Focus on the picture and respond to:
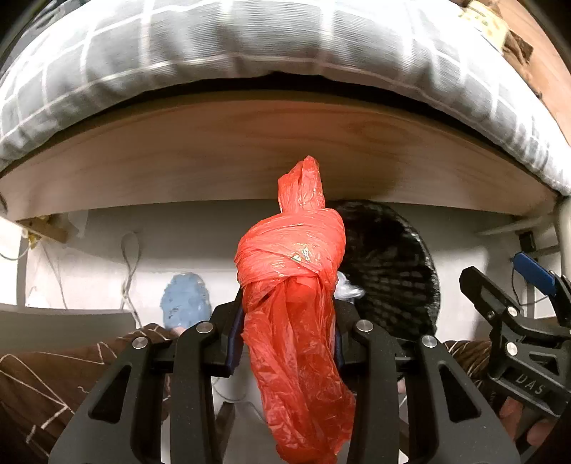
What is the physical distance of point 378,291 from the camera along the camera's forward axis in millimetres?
405

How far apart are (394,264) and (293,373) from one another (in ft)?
1.117

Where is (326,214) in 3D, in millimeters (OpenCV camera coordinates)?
(23, -11, 117)

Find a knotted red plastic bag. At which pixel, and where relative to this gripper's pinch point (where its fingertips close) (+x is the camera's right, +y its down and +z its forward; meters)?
[290,257], offset (0.003, -0.025, -0.042)

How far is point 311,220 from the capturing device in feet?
0.353

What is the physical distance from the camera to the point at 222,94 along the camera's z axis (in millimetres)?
125

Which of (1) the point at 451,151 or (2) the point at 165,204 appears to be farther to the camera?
(2) the point at 165,204

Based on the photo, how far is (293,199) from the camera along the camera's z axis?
133 millimetres

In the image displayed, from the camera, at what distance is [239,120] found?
0.148 meters

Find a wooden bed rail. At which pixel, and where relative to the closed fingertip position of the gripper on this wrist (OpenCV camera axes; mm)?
(249,157), offset (-31, -107, 65)

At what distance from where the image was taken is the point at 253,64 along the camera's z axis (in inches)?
3.40

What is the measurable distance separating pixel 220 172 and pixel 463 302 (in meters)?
0.791

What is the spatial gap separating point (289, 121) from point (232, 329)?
0.147 m

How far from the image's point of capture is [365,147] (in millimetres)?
183

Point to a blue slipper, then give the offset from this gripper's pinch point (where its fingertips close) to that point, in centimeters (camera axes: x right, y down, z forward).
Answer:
(185, 299), offset (-21.1, 10.6, 29.7)

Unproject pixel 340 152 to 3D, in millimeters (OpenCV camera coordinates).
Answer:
(54, -77, 191)

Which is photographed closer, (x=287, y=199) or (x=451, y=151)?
(x=287, y=199)

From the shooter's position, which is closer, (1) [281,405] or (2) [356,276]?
(1) [281,405]

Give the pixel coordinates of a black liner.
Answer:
[392, 271]

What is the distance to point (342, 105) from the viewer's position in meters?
0.137

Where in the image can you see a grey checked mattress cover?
[249,43]

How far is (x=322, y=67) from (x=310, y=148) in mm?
98
